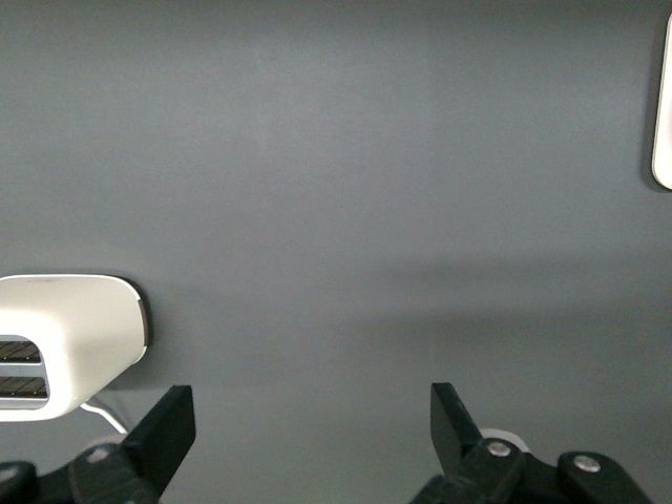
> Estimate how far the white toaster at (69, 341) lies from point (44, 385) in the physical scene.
about 0.082 m
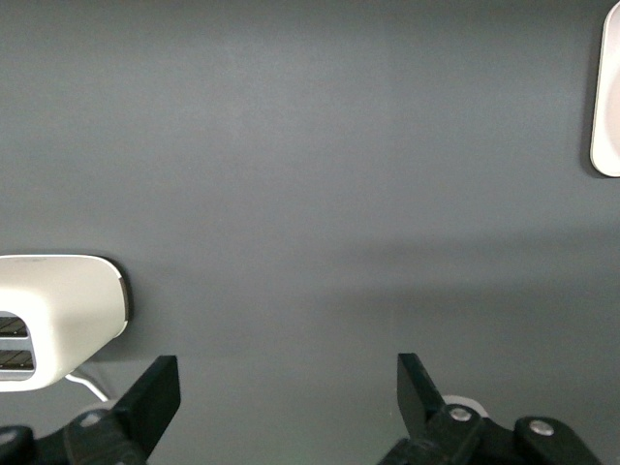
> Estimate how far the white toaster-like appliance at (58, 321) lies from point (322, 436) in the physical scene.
about 0.423 m
